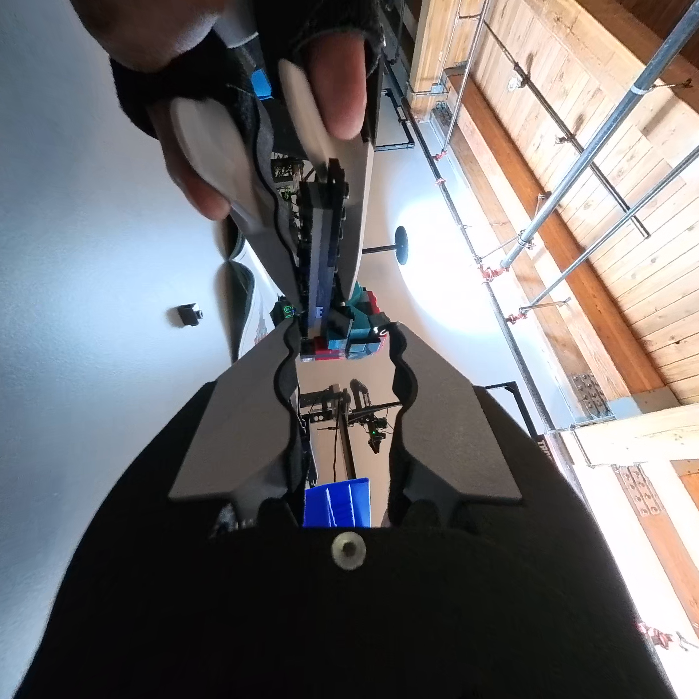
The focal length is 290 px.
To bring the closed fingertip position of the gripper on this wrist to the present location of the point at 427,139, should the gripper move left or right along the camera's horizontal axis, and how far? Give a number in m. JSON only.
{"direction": "right", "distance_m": 1.146}

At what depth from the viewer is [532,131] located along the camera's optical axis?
10.337 ft

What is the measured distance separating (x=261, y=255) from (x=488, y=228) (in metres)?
4.081

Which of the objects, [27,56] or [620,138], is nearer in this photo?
[27,56]

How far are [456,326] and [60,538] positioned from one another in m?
3.326

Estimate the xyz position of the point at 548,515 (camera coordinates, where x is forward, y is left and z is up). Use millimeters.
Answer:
(60, -41, -34)

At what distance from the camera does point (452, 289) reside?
3.330 meters

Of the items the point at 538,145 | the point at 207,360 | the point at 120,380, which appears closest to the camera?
the point at 120,380

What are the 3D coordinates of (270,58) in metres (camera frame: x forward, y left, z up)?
(0.091, 0.024, 0.090)

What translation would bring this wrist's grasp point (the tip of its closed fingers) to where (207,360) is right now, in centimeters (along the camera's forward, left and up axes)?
(3.7, 9.1, -2.2)

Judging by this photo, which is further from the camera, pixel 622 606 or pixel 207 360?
pixel 207 360

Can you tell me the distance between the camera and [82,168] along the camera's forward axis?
0.106 m

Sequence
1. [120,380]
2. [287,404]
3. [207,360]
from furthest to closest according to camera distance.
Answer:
1. [207,360]
2. [120,380]
3. [287,404]

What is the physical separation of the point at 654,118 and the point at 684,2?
769 millimetres

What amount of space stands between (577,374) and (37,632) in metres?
3.555

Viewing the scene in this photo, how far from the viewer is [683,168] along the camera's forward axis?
1.528 m

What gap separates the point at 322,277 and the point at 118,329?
80 millimetres

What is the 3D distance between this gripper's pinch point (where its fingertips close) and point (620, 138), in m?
3.452

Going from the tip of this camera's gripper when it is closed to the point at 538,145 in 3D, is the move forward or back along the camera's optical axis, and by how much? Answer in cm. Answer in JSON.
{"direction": "forward", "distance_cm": 294.9}

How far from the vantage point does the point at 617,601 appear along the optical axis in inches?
1.93

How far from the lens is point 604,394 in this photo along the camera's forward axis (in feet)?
8.152

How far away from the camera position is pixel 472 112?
3647mm

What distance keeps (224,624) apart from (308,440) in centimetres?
50.9

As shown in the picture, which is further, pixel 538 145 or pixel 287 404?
pixel 538 145

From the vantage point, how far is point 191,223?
0.202 metres

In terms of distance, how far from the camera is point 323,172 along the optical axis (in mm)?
100

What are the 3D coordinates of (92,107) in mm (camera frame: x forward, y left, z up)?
(117, 102, 96)
